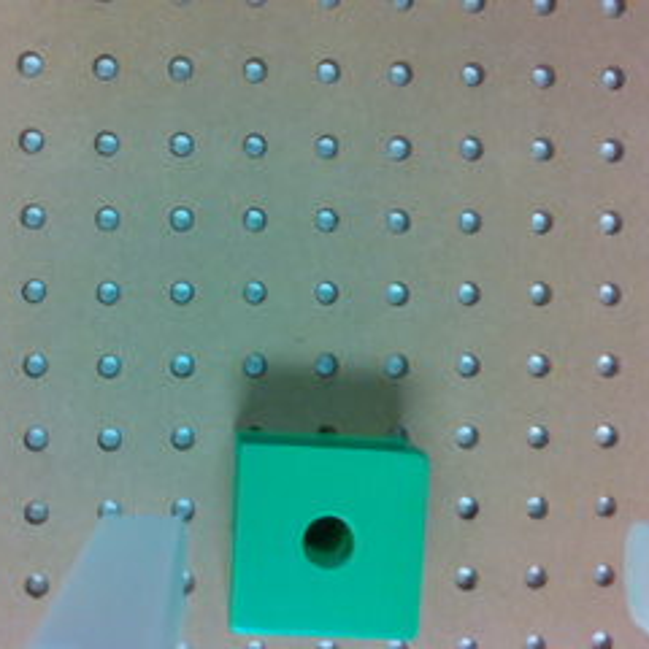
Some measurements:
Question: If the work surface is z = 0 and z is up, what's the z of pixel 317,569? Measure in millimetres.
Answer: 32 mm

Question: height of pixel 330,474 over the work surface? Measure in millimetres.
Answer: 31 mm

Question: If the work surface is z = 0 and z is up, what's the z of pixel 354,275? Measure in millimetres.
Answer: 0 mm

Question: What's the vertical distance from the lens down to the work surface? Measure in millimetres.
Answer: 283 mm

